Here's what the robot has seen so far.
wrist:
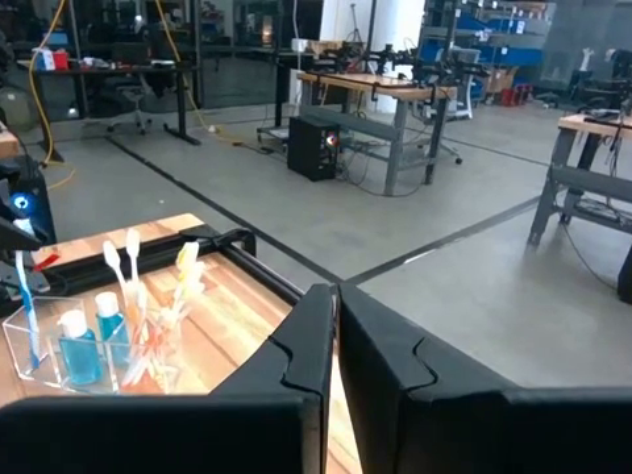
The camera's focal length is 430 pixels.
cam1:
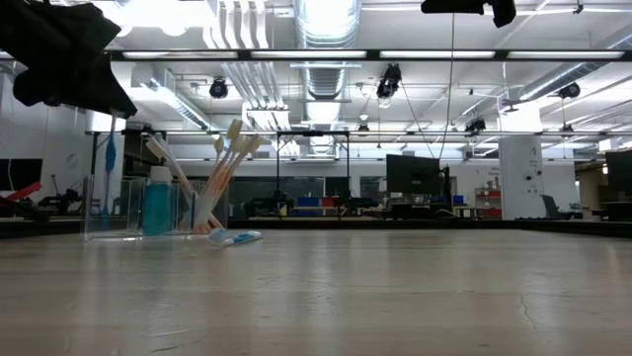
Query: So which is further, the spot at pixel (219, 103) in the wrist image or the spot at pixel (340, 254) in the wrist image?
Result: the spot at pixel (219, 103) in the wrist image
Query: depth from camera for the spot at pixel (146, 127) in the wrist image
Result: 5.00m
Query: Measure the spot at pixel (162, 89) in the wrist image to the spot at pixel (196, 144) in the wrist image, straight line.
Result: 0.85m
